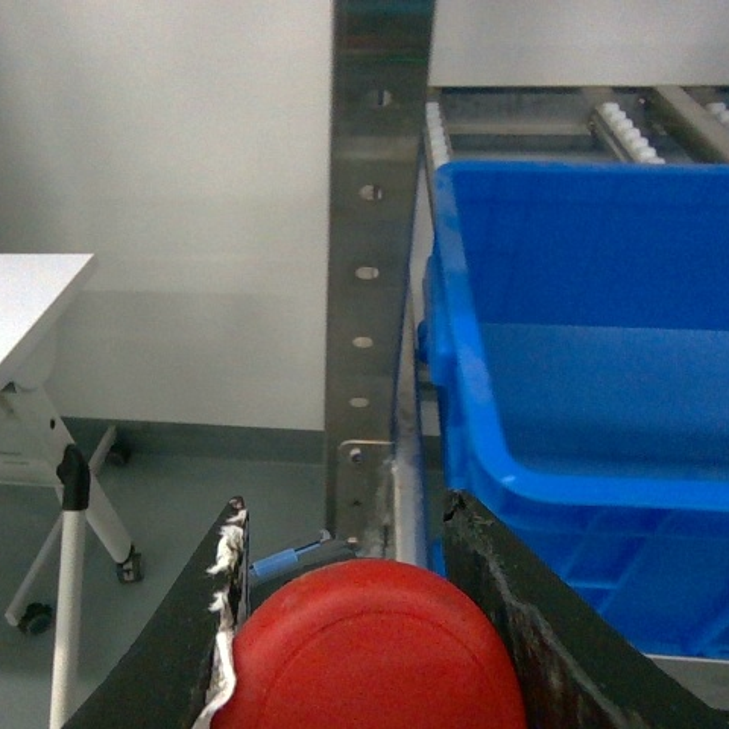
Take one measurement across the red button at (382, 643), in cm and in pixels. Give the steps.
Actual span ≈ 3.2 cm
Opposite edges: (234, 643), (501, 643)
Span in the image = 501 − 234 = 267 px
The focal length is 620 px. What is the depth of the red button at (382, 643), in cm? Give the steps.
Depth = focal length × actual span ÷ span in the image = 620 × 3.2 ÷ 267 = 7.4 cm
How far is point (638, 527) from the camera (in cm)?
27.3
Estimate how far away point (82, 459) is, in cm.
99.2
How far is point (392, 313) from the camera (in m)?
0.397
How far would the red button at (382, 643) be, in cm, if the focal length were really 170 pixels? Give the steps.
Depth = focal length × actual span ÷ span in the image = 170 × 3.2 ÷ 267 = 2.0 cm
